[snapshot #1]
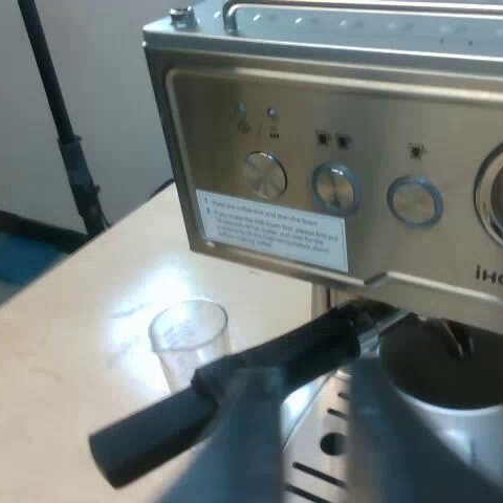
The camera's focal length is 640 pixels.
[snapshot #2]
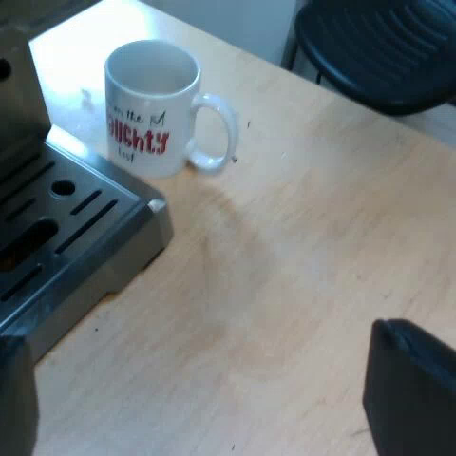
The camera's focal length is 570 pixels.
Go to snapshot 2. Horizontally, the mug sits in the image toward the left.
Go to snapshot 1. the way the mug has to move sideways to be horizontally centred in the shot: left.
